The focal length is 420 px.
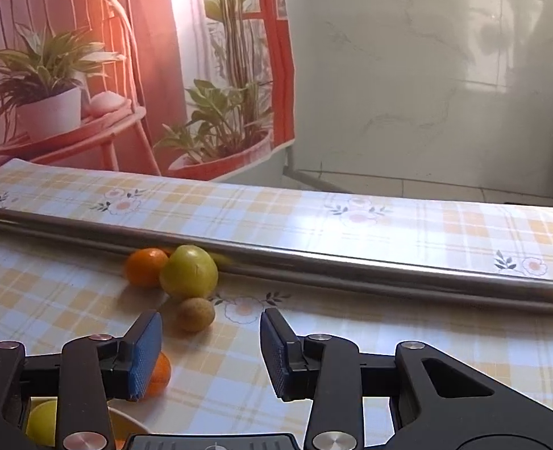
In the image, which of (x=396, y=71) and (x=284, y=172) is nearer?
(x=396, y=71)

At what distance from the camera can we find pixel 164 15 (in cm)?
84.0

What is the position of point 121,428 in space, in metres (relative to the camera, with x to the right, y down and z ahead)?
(-0.088, 0.122, 0.219)

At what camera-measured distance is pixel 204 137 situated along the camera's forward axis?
1057 millimetres

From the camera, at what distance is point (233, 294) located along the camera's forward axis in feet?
1.15

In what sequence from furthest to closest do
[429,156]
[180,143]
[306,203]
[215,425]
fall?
[429,156], [180,143], [306,203], [215,425]

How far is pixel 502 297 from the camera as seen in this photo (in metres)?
0.30

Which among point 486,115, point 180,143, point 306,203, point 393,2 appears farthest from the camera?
point 486,115

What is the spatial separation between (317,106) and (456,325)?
1165 mm

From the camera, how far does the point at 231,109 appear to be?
1080 millimetres

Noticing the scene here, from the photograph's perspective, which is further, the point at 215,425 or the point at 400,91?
the point at 400,91

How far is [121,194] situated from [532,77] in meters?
1.28

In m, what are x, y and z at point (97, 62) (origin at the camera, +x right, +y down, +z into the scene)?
(-0.359, -0.337, 0.772)

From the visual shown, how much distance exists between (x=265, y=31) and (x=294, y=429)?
1046 mm

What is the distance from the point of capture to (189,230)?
0.43m

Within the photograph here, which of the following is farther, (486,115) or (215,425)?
(486,115)

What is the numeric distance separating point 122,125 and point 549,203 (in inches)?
54.43

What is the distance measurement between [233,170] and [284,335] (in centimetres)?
106.8

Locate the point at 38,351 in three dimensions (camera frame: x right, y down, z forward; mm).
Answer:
(-188, 104, 293)

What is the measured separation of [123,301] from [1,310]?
124mm

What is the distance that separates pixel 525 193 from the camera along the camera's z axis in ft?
4.40

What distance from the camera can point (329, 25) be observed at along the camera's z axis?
1.22 meters

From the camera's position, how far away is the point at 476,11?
3.537 ft
